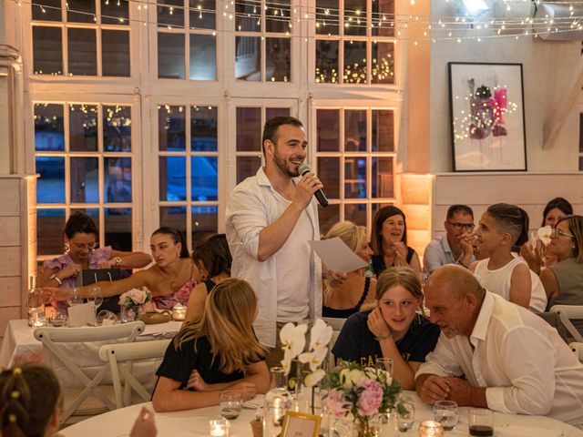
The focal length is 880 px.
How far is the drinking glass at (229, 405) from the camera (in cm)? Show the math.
Edge pixels: (231, 390), (231, 420)
True span ≈ 9.8 cm
Apparent span = 420 − 390 = 30 px
Distance from the camera = focal length × true span / apparent span = 880 × 9.8 / 30 = 287.5 cm
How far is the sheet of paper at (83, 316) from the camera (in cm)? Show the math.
Edge pixels: (67, 314), (96, 314)
True span ≈ 16.0 cm
Apparent span = 96 − 67 = 29 px
Distance from the camera = focal length × true span / apparent span = 880 × 16.0 / 29 = 485.5 cm
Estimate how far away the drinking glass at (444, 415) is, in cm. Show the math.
Edge pixels: (446, 400), (446, 430)
True span ≈ 9.7 cm
Apparent span = 430 − 400 = 30 px
Distance from the camera = focal length × true span / apparent span = 880 × 9.7 / 30 = 284.5 cm
